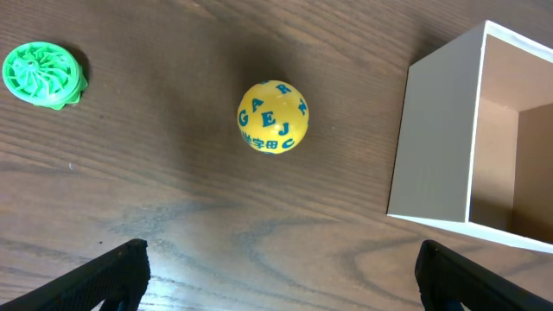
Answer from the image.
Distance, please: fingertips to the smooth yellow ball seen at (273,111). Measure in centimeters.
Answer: Around 15.1 centimeters.
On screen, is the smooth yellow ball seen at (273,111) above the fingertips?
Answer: Yes.
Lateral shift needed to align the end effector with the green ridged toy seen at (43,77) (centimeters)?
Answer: Left 18.8 centimeters.
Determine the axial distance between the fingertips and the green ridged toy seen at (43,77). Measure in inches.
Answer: Around 6.2 inches.
